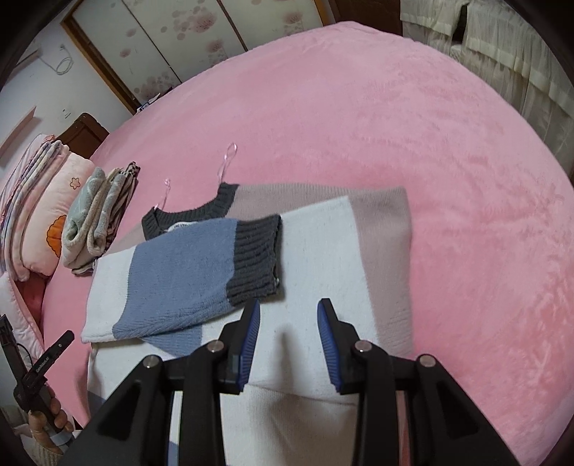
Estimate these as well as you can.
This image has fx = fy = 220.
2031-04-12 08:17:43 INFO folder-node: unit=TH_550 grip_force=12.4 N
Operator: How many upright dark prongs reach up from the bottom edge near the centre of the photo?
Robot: Two dark prongs reach up there.
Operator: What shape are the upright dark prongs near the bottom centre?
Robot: Long, narrow and roughly rectangular
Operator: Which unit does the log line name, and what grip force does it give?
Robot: TH_550, with 12.4 N
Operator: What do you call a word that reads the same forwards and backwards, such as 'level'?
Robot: It is called a palindrome.
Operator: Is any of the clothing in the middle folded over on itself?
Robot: Yes, a blue part with a darker end is folded across the pale part.
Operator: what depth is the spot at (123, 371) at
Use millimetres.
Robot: about 191 mm
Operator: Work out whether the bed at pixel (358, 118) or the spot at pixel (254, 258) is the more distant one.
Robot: the bed
